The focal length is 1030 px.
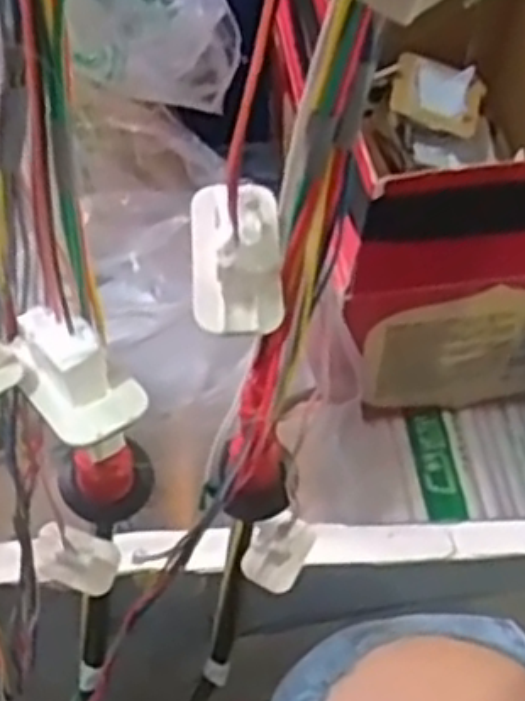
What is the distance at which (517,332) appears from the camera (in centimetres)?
61.3

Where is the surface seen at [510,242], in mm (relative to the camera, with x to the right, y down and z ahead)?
(130, -56, 563)

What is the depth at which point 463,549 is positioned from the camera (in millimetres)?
494

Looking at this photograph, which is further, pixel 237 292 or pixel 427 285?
pixel 427 285

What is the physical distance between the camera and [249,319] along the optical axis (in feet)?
0.828

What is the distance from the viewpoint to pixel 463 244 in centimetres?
56.0

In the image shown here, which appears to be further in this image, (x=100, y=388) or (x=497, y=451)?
(x=497, y=451)

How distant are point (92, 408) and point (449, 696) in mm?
208

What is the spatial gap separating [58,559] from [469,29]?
54.3 centimetres

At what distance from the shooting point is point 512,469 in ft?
2.207

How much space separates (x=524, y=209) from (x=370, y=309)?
0.094 metres

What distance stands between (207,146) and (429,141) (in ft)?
0.614

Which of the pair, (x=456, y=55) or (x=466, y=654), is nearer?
(x=466, y=654)

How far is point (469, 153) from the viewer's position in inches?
29.61

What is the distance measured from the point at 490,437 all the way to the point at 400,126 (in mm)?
229

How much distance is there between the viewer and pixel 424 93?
0.753 metres

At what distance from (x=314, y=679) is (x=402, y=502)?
0.282 meters

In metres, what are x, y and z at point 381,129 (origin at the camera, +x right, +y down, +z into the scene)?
(0.081, -0.151, 0.738)

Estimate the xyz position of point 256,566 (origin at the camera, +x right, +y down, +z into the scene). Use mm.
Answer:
(-2, 82, 385)

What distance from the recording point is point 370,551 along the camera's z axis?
19.35 inches

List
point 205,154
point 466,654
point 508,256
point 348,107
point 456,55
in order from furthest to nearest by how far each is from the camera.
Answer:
1. point 456,55
2. point 205,154
3. point 508,256
4. point 466,654
5. point 348,107

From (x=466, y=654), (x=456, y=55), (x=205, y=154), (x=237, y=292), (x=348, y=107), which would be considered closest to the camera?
(x=348, y=107)

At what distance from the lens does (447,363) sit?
63.5 centimetres
